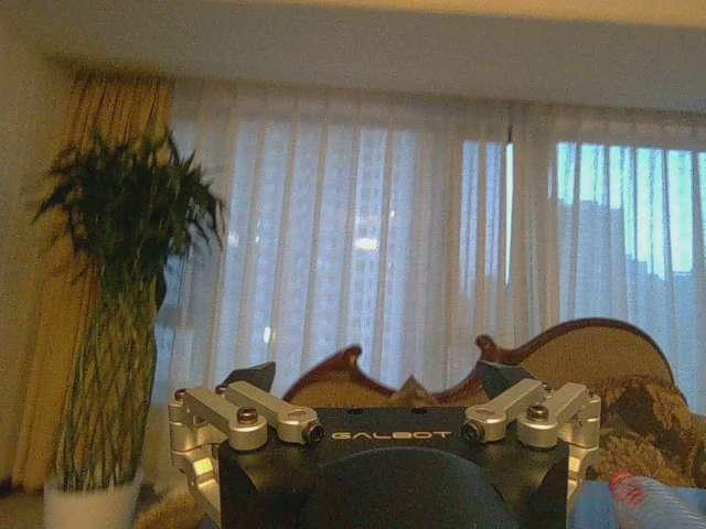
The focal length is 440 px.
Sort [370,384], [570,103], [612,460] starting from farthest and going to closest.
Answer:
[570,103] > [370,384] > [612,460]

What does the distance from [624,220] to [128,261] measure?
265.9 cm

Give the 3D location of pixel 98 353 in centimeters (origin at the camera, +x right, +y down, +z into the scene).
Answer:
(-98.7, 31.9, 165.9)

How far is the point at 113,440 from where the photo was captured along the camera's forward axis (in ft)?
5.50

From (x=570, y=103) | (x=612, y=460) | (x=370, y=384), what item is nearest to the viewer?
(x=612, y=460)

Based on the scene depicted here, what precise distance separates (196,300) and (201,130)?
1019 millimetres

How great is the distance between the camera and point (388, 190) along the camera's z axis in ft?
8.41

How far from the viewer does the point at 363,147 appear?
259.0 cm

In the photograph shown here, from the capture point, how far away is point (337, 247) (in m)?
2.52

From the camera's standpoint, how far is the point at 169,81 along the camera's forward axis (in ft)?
8.20

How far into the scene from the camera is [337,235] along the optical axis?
253.3cm

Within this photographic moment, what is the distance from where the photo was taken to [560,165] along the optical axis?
2.61m

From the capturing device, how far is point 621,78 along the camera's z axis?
6.958 feet

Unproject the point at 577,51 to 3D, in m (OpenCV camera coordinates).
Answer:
(0.994, -0.983, 1.927)

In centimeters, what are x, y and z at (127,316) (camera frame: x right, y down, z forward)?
(-89.0, 18.1, 168.7)

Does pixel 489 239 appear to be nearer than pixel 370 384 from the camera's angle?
No

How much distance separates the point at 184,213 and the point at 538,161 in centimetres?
203.8

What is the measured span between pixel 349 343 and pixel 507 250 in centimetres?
107.0

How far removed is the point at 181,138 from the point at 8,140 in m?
0.82

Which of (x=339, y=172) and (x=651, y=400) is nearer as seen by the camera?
(x=651, y=400)

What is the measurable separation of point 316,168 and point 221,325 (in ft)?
3.51

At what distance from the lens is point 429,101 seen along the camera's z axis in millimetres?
2621

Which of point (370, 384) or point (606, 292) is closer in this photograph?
point (370, 384)
